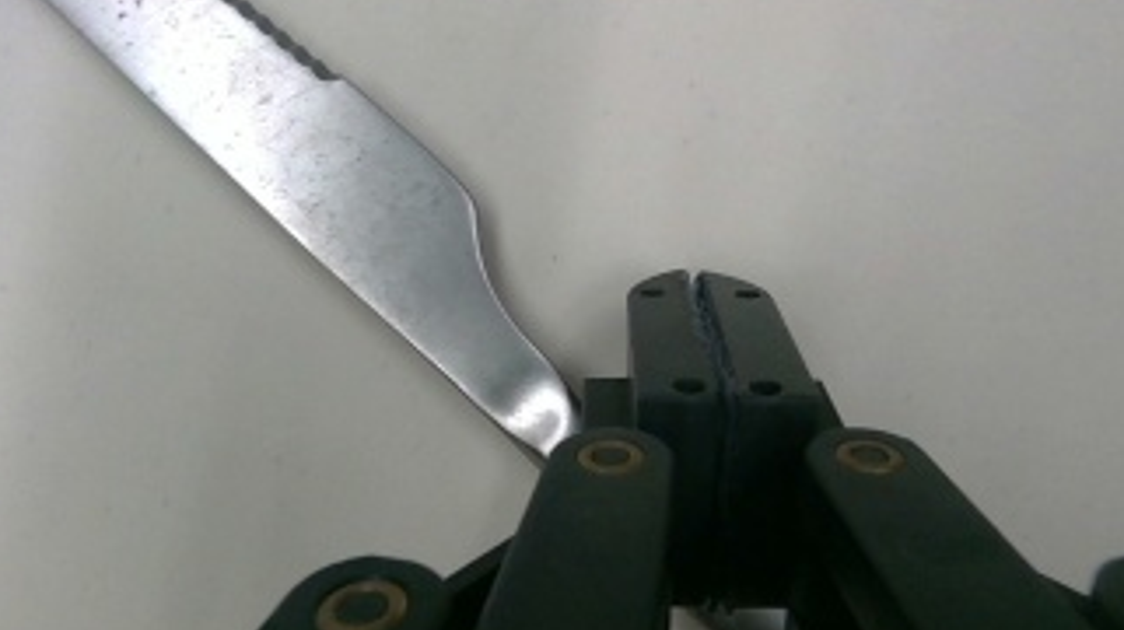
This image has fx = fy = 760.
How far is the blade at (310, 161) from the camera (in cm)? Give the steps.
Physical size ≈ 2.0 cm
Edge pixels: (266, 208), (368, 101)
Size in pixels = √((368 - 266)² + (208 - 101)²) = 148 px
Distance = focal length × physical size / size in pixels = 760 × 2.0 / 148 = 10.3 cm
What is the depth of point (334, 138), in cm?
10.5
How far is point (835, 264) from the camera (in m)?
0.111
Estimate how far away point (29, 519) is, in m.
0.103
